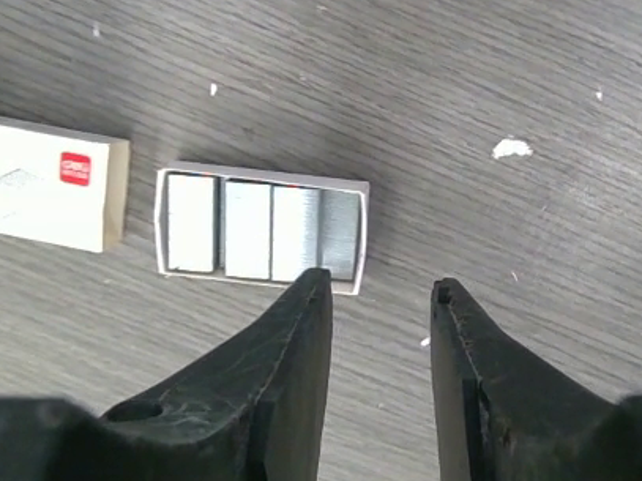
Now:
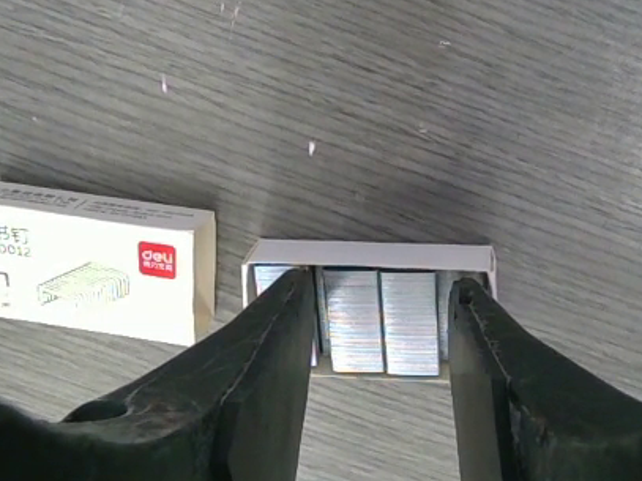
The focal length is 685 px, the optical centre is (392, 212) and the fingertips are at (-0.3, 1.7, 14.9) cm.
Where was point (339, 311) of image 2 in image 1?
[237, 226]
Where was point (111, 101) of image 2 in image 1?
[50, 42]
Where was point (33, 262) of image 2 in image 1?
out of view
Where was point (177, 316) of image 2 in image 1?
[87, 224]
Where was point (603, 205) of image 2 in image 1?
[446, 148]
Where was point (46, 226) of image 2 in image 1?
out of view
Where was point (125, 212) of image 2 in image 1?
[52, 130]
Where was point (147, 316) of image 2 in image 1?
[62, 222]
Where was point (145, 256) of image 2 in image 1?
[65, 165]
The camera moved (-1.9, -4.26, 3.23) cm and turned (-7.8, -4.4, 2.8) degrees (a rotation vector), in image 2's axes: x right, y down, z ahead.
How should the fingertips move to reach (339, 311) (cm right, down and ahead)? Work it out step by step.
Match in image 1: (237, 226)
Lens distortion: small
Without the rotation = (237, 226) rotated by (7.8, 4.4, -2.8) degrees = (289, 139)
Disparity in y = 139 − 311 = -172 px
Pixels from centre = 139 − 212 = -73 px
Depth = (focal length × move down − pixels from centre × move ahead) ÷ disparity = (685 × (-4.26) − (-73) × 3.23) ÷ (-172) = (-2918.1 − (-235.79)) ÷ (-172) = -2682.31 ÷ (-172) = 15.6 cm
Right of the camera = (x − centre x) × depth ÷ focal length = (339 − 392) × 15.6 ÷ 685 = -1.2 cm
Down from the camera = (y − centre y) × depth ÷ focal length = (311 − 212) × 15.6 ÷ 685 = 2.3 cm
From the fingertips = (right, down, depth) − fingertips = (-1.2, 2.3, 15.6) − (-0.3, 1.7, 14.9) = (-0.9, 0.6, 0.7) cm
Would closing now pinch that exact spot? yes
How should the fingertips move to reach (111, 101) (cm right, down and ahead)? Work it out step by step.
Match in image 1: (50, 42)
Lens distortion: small
Without the rotation = (50, 42) rotated by (7.8, 4.4, -2.8) degrees = (91, -37)
Disparity in y = -37 − 101 = -138 px
Pixels from centre = -37 − 212 = -249 px
Depth = (focal length × move down − pixels from centre × move ahead) ÷ disparity = (685 × (-4.26) − (-249) × 3.23) ÷ (-138) = (-2918.1 − (-804.27)) ÷ (-138) = -2113.83 ÷ (-138) = 15.3 cm
Right of the camera = (x − centre x) × depth ÷ focal length = (111 − 392) × 15.3 ÷ 685 = -6.3 cm
Down from the camera = (y − centre y) × depth ÷ focal length = (101 − 212) × 15.3 ÷ 685 = -2.5 cm
From the fingertips = (right, down, depth) − fingertips = (-6.3, -2.5, 15.3) − (-0.3, 1.7, 14.9) = (-6.0, -4.2, 0.4) cm
Would closing now pinch that exact spot? no
